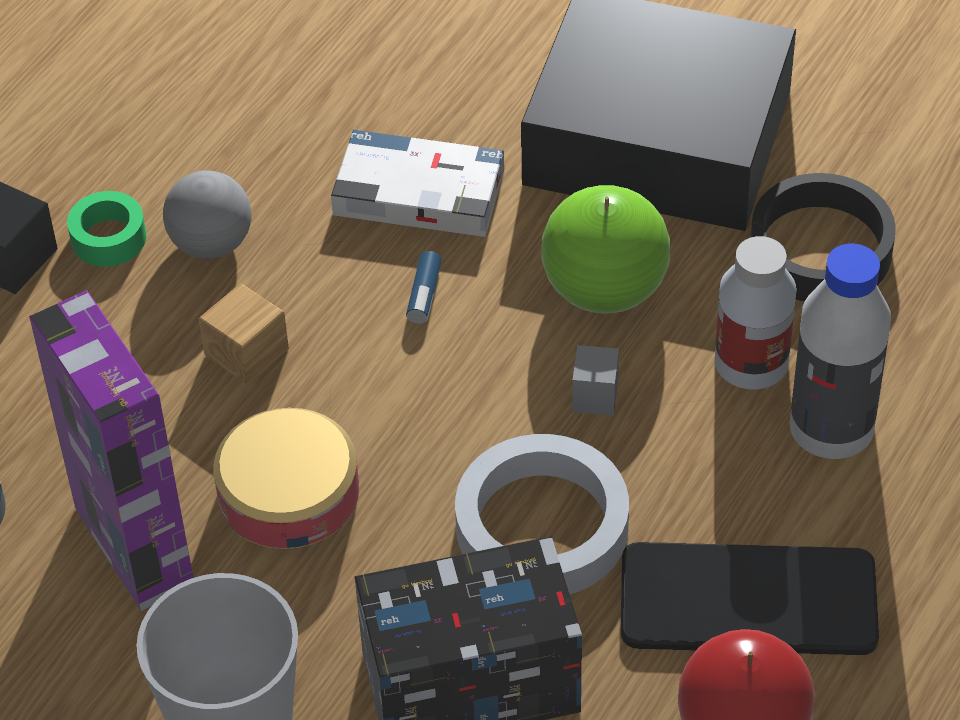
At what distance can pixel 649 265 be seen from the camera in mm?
1630

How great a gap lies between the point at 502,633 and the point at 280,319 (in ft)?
0.988

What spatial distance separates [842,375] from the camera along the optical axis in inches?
60.45

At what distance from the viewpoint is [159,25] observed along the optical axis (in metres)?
1.851

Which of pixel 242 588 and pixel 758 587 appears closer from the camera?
pixel 242 588

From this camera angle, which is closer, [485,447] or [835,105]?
[485,447]

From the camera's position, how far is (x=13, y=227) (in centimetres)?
167.1

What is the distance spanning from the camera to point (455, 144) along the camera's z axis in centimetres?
174.3

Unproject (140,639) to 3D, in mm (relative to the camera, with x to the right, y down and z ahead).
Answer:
(-179, 147, 1393)

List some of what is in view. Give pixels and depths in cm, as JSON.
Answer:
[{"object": "battery", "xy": [423, 287], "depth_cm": 167.3}, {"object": "bottle", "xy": [755, 316], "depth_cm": 158.0}]

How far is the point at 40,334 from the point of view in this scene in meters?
1.441

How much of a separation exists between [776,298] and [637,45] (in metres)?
0.248

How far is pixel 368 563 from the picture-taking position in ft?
5.108

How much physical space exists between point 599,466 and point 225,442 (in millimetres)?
223

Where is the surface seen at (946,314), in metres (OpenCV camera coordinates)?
(0.295, -0.029, 1.668)

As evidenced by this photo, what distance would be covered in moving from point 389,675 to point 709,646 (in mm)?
177

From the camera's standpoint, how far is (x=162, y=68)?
182.4cm
